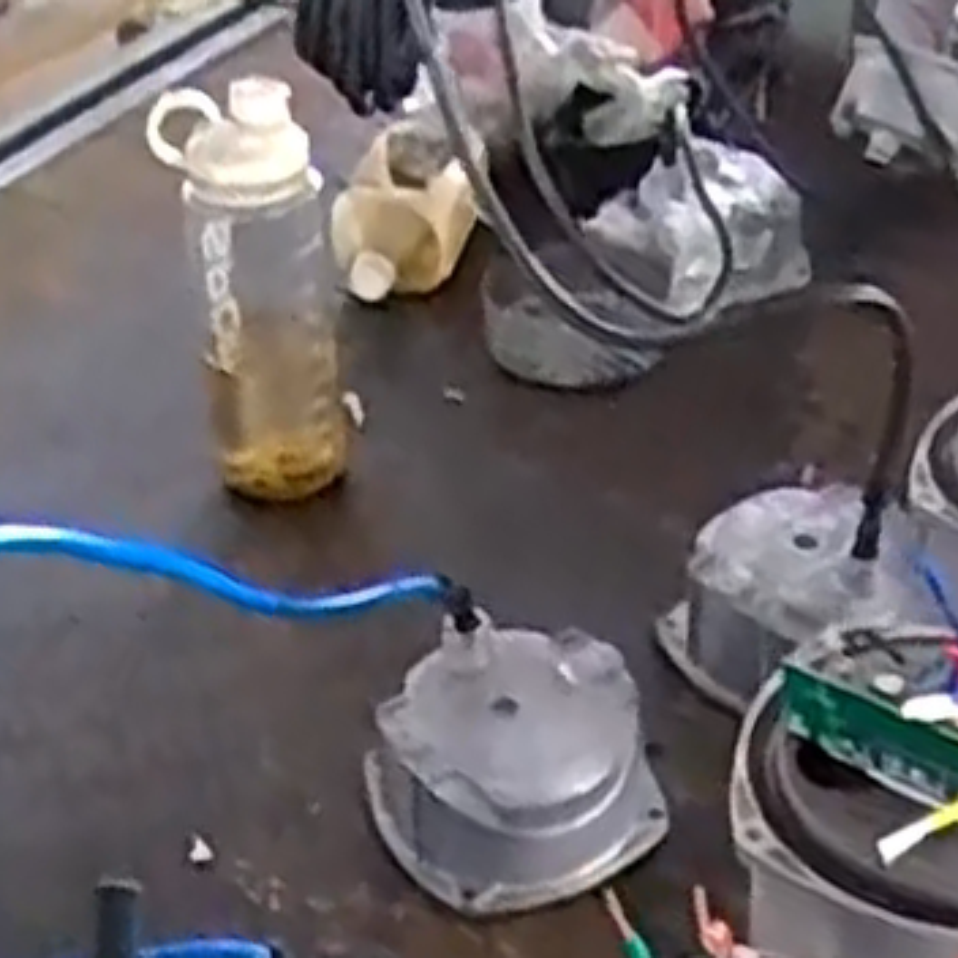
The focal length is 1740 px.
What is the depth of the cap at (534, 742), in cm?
82.9
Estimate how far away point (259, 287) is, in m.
1.020
